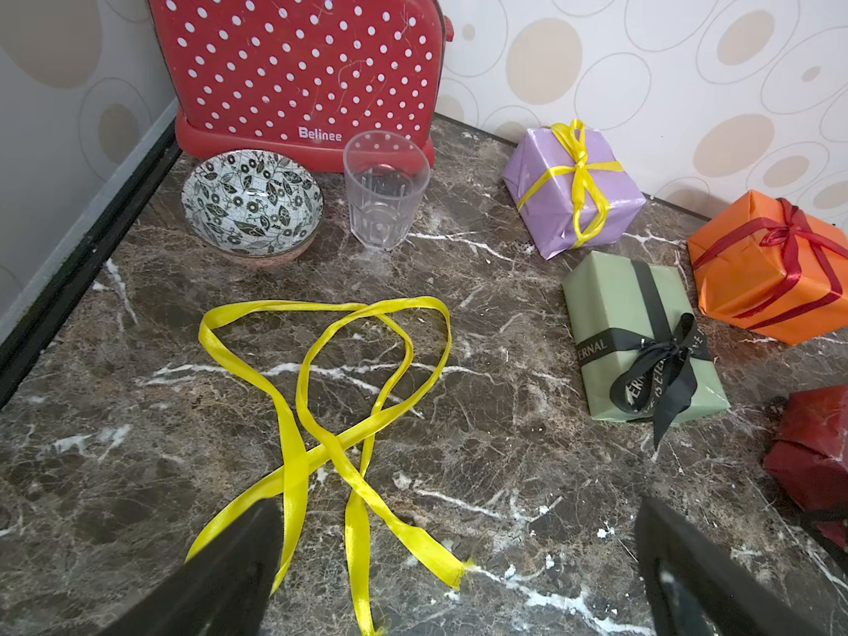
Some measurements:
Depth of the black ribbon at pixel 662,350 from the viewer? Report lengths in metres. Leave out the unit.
0.363
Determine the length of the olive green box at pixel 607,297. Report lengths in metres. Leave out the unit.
0.191
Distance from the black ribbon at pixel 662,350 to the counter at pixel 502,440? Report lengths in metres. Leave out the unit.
0.185
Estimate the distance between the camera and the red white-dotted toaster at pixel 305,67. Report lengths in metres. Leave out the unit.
0.325
